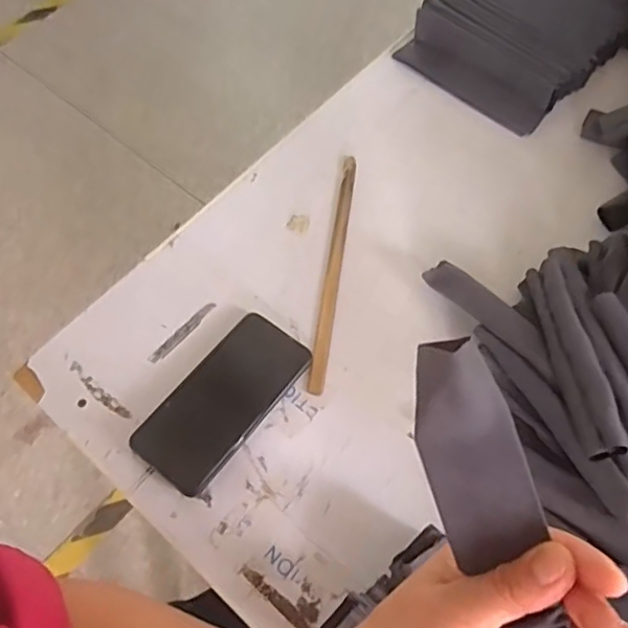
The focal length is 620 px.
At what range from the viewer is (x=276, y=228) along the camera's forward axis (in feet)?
2.11

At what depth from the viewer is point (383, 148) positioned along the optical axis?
688 mm

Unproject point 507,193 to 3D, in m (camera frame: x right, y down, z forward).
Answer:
(0.206, -0.129, 0.660)

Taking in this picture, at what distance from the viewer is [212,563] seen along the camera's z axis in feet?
1.64

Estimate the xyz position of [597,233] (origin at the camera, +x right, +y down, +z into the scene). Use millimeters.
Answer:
(285, -81, 622)

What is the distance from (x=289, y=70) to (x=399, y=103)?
1299 mm

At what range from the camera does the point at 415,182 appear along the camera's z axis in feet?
2.19

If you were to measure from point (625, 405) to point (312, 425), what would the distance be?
0.25 metres

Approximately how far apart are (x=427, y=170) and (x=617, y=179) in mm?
198

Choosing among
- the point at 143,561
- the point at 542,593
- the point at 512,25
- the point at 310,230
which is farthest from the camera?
the point at 143,561

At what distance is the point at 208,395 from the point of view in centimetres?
55.1

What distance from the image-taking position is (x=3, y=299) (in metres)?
1.52

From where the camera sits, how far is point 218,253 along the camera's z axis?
62.9 cm

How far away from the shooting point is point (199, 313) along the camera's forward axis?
60.1 cm

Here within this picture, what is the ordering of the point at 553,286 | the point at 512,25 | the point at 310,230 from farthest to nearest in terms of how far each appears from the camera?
the point at 512,25, the point at 310,230, the point at 553,286

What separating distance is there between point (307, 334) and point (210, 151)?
4.380 ft

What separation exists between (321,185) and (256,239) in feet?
0.31

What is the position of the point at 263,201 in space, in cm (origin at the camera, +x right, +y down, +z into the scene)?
(-5.4, -12.0, 65.8)

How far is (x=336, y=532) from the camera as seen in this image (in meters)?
0.51

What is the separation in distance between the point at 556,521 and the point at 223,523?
0.27m

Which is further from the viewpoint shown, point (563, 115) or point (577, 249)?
point (563, 115)

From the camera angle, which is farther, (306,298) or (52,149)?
(52,149)

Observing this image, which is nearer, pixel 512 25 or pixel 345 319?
pixel 345 319
